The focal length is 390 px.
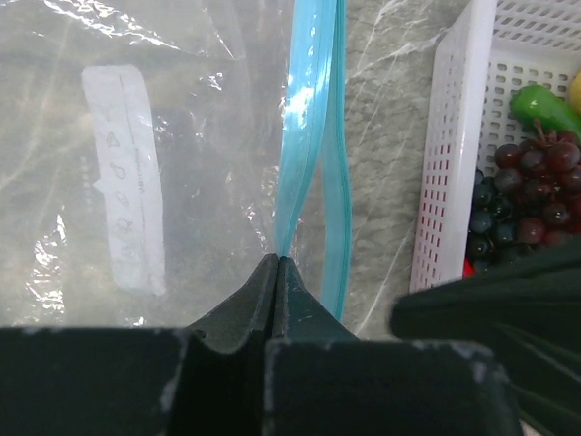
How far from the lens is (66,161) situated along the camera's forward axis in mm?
264

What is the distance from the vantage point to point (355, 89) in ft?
0.983

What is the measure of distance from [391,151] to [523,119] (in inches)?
4.32

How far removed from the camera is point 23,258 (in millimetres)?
266

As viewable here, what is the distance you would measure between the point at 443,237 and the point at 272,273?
14.7 centimetres

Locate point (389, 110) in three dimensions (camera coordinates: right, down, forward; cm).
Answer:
(7.9, -8.6, 30.7)

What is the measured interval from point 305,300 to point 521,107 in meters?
0.292

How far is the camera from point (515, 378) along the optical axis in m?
0.127

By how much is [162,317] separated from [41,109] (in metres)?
0.166

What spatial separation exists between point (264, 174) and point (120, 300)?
140 millimetres

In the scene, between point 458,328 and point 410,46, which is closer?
point 458,328

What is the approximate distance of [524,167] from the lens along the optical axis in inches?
11.41

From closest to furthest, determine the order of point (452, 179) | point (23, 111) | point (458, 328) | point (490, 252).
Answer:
point (458, 328)
point (452, 179)
point (23, 111)
point (490, 252)

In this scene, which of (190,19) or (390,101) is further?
(390,101)

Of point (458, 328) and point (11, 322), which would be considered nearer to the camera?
point (458, 328)

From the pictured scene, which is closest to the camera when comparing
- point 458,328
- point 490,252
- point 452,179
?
point 458,328

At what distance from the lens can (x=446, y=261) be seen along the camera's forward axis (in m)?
0.218

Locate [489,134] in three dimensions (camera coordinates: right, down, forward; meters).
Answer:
(0.169, -0.071, 0.325)

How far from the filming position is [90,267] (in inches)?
10.85

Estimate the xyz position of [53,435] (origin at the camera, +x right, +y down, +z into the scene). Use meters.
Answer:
(-0.018, 0.016, 0.029)

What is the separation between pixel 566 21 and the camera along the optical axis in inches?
10.87

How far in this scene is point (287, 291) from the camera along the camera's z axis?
0.346 ft

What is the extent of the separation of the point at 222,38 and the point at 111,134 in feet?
0.340
